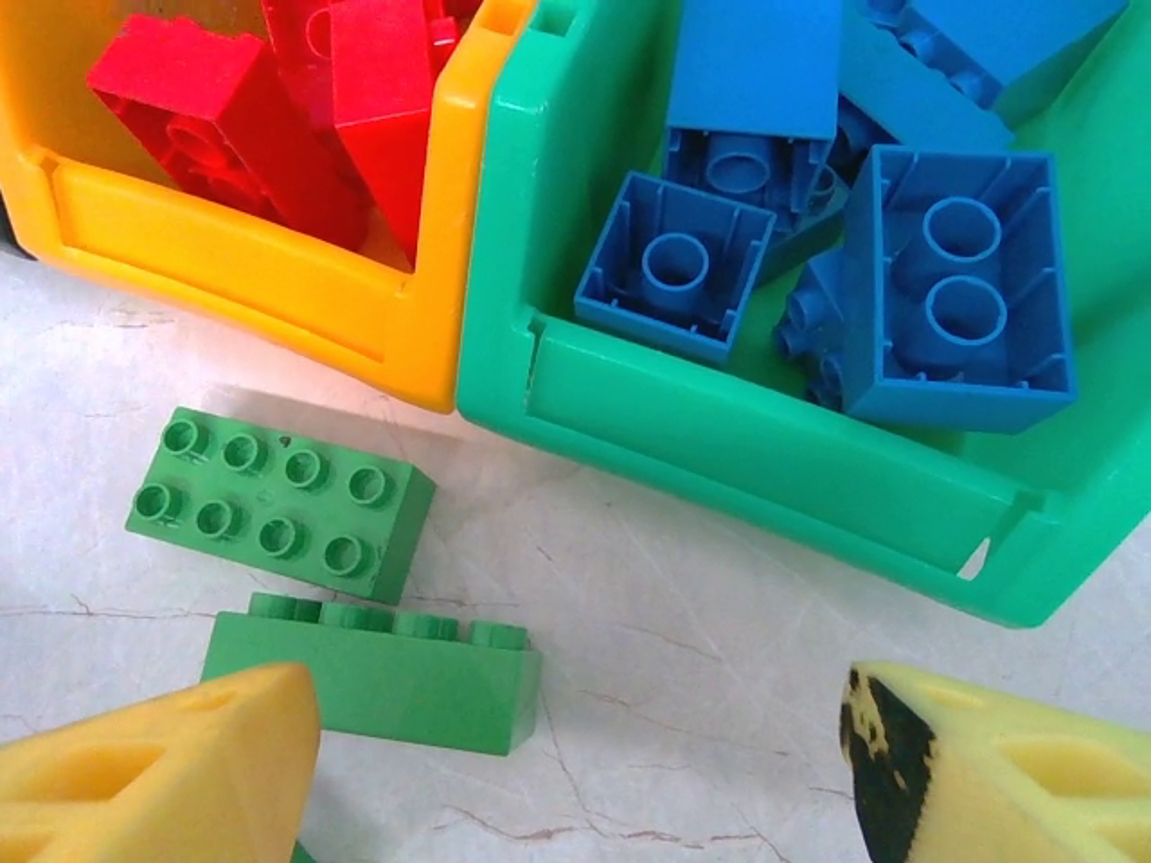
**Question:** Seen from the wrist camera, is moving the studs-up green brick near x=317, y=513 toward the green container near x=993, y=525 a move to the right or to the left?
**Answer:** right

**Question:** From this view, does the studs-up green brick near x=317, y=513 appear wider than 6cm? Answer yes or no.
**Answer:** No.

